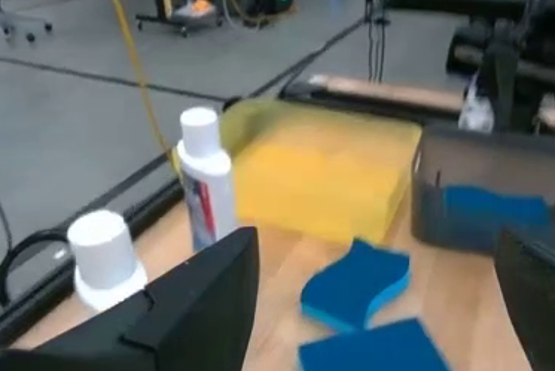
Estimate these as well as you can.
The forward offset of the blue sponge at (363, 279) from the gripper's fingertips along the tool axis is 280 mm.
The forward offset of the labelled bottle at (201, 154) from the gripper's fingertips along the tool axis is 232 mm.
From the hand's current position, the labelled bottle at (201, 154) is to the left.
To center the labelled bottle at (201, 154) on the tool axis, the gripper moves 104 mm to the left and 62 mm down.
